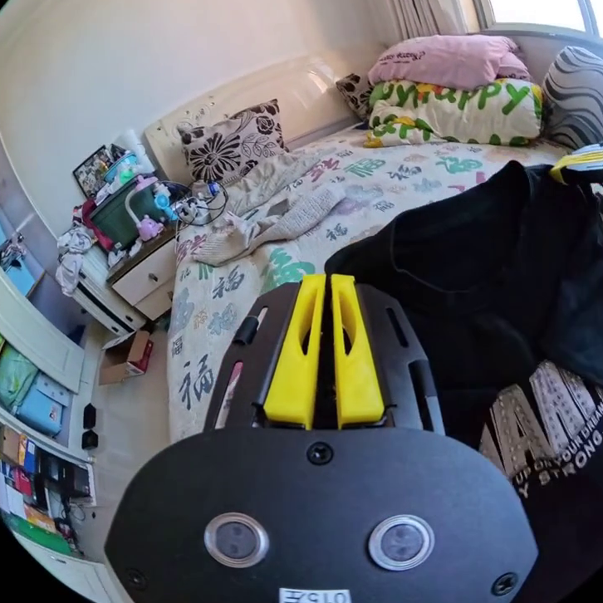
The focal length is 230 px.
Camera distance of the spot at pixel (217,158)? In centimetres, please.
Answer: 115.0 centimetres
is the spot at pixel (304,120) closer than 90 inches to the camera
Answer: yes
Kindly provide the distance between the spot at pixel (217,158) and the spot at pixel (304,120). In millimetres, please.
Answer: 753 millimetres
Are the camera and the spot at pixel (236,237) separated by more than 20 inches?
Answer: yes
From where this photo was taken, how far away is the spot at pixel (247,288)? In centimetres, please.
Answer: 63.8 centimetres
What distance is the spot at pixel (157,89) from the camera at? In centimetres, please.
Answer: 100.7 centimetres
